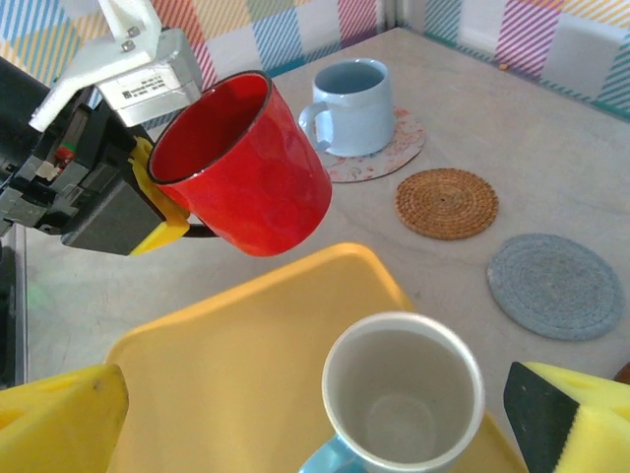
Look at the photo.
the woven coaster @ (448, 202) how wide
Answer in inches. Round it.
I'd put it at 4 inches.

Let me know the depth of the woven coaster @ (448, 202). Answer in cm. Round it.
42 centimetres from the camera.

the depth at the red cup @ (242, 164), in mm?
Close to 194 millimetres.

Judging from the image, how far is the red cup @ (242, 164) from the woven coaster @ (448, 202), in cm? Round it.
It comes to 29 centimetres.

